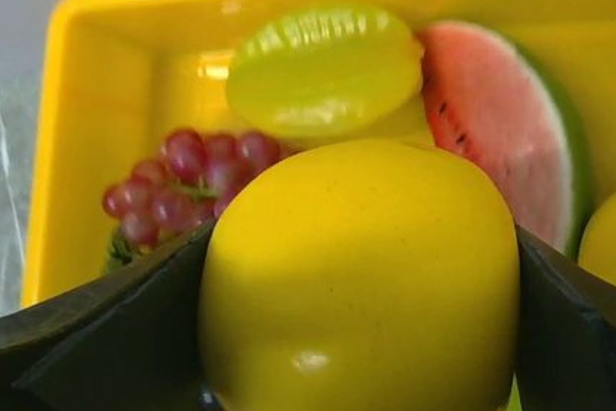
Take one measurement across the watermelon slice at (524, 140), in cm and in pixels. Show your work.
Actual size: about 10.7 cm
Endpoints: (422, 40), (592, 207)
Size in the image = sqrt((592 - 422)^2 + (207 - 40)^2) = 238 px
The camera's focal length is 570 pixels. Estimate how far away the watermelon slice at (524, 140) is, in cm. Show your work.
Depth = focal length * actual size / size in the image = 570 * 10.7 / 238 = 25.6 cm
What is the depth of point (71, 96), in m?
0.273
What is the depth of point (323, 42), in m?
0.250
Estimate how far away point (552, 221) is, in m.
0.219
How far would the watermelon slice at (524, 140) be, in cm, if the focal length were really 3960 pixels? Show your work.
Depth = focal length * actual size / size in the image = 3960 * 10.7 / 238 = 178.0 cm
